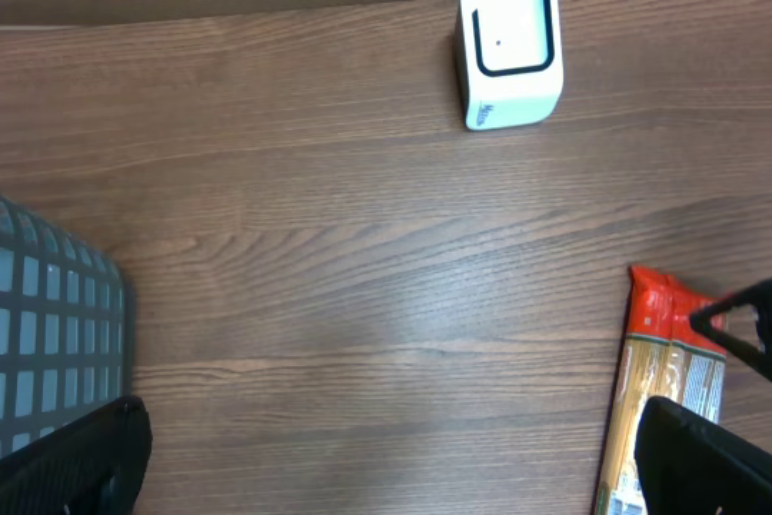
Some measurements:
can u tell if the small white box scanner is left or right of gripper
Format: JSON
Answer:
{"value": "right"}
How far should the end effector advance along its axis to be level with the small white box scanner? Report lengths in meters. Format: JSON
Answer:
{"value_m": 0.405}
